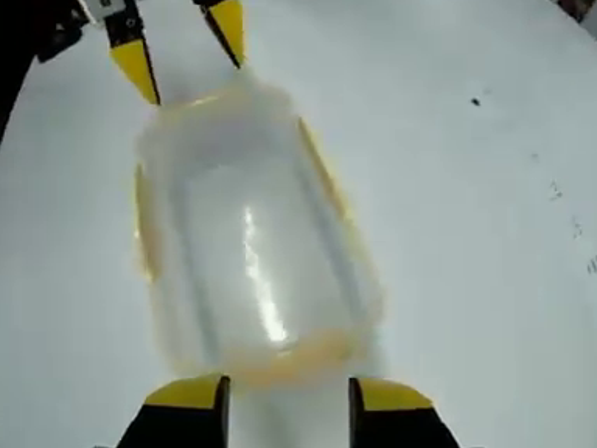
Q1. Can you tell how far the container located at x=246, y=252 is from the camera? Round it.
A1. About 9 in from the camera.

Q2. For a two-finger grasp, how wide is the container located at x=246, y=252? Round it.
A2. I'd estimate 6 in.

